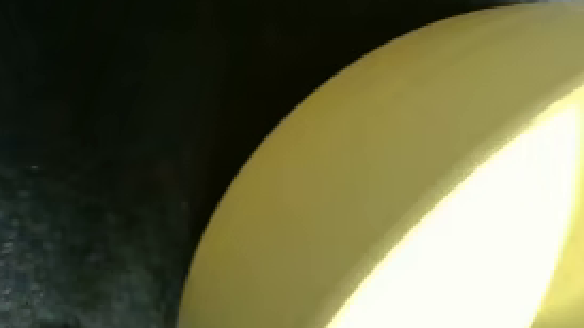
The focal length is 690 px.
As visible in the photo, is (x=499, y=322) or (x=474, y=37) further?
(x=499, y=322)

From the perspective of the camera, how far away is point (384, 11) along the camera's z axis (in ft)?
0.349

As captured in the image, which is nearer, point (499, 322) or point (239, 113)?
point (239, 113)

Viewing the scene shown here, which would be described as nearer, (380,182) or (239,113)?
(380,182)

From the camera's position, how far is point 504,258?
4.94 inches

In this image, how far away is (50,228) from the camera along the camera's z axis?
99 millimetres

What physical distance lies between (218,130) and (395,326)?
0.046 meters

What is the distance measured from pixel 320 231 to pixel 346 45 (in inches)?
1.57

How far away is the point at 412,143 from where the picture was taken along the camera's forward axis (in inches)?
2.92

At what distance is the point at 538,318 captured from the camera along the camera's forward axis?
135mm

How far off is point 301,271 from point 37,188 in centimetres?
4.4

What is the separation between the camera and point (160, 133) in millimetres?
100

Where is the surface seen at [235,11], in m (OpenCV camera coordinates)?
(-0.008, -0.022, 0.097)

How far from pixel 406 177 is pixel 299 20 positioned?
0.129 feet

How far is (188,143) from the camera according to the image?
0.103 m

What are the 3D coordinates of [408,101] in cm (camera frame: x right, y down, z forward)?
(1.3, -0.7, 8.1)

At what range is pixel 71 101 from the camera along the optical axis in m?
0.093

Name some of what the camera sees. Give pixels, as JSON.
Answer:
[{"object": "yellow bowl", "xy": [414, 216]}]
